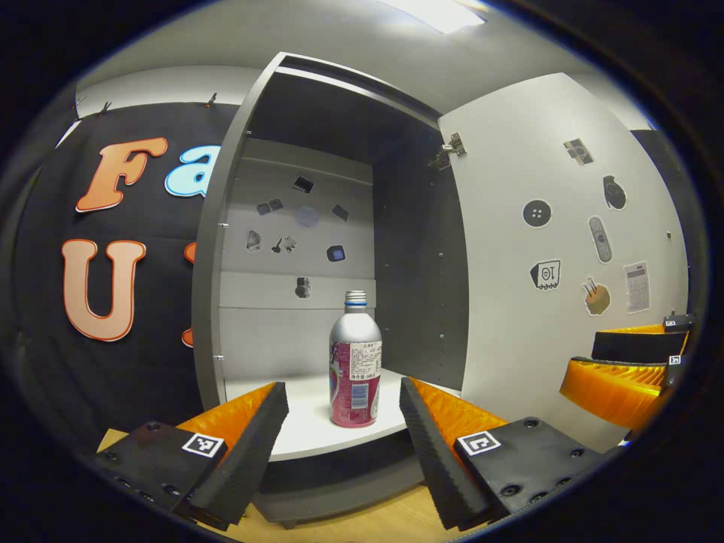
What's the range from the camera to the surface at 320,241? 51.9 centimetres
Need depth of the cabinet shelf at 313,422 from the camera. 25.3 centimetres
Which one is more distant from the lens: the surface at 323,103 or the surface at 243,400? The surface at 323,103
